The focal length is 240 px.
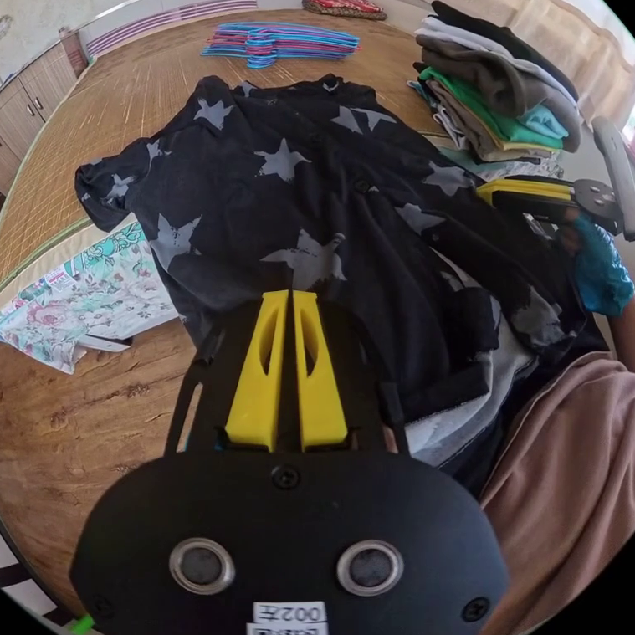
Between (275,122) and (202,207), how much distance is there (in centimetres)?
26.1

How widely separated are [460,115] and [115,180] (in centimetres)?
95.9

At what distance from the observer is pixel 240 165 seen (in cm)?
37.2

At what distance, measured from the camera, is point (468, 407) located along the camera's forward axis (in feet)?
0.631

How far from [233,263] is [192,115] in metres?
0.442

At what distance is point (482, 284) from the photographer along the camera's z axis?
1.005 ft

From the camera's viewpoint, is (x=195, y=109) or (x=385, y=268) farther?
(x=195, y=109)

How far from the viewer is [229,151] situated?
37.3 centimetres

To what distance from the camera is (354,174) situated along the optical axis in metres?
0.399

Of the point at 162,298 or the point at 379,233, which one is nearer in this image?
the point at 379,233

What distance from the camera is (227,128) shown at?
15.35 inches

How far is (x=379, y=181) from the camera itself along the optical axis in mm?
400

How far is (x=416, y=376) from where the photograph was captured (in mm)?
233

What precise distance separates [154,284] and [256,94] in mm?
579

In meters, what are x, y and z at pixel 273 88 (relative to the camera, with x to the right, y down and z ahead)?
(-0.112, -0.672, 0.478)

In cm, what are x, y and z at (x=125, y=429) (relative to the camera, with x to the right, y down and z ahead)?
(-101.4, 64.8, 93.6)

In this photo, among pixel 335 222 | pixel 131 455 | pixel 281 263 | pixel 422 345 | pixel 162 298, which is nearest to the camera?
pixel 422 345

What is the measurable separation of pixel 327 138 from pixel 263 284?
1.162 ft

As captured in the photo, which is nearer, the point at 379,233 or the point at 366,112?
the point at 379,233

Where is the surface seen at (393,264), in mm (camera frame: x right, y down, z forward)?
(105, -70, 310)

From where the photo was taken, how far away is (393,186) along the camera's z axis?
0.400m

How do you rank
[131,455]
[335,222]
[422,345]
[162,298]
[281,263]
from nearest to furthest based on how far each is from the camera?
1. [422,345]
2. [281,263]
3. [335,222]
4. [162,298]
5. [131,455]

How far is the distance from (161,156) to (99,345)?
0.986m
